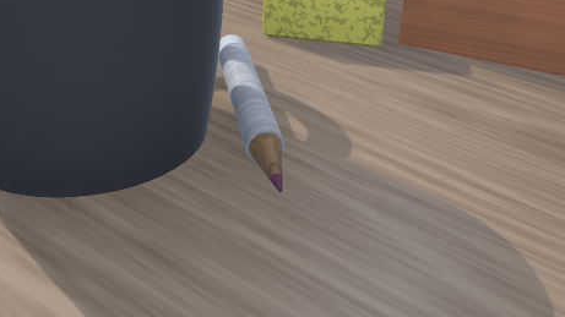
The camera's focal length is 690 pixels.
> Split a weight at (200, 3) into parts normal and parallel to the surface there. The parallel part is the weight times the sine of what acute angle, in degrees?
87
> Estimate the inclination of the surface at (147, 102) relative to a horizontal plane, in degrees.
83
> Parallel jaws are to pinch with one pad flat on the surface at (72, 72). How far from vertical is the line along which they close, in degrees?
85
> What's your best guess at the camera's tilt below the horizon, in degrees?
32
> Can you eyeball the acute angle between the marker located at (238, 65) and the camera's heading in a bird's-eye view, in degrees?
12
